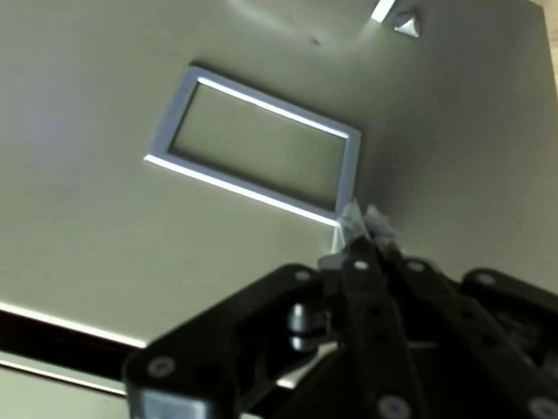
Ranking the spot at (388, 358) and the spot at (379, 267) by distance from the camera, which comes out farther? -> I'd go with the spot at (379, 267).
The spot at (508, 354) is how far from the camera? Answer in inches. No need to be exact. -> 3 in or so.
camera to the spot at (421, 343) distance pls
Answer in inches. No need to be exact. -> 4 in, roughly.
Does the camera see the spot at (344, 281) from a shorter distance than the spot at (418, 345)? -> no
